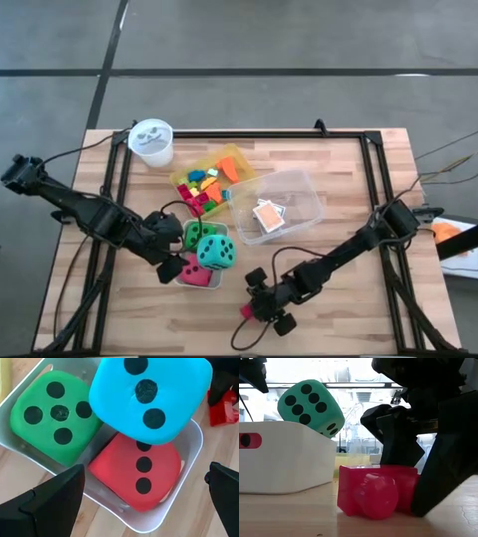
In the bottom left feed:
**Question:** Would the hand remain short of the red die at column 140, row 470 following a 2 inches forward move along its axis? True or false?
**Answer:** True

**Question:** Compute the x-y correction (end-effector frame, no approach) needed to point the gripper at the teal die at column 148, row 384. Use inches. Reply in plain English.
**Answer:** I'd say 0.2 inches to the right and 1.6 inches up.

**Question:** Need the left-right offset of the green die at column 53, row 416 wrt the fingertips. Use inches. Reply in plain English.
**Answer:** It comes to 3.2 inches to the left.

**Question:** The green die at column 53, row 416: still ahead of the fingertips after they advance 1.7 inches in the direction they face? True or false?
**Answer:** True

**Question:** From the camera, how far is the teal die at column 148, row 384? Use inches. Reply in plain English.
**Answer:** Its depth is about 5.8 inches.

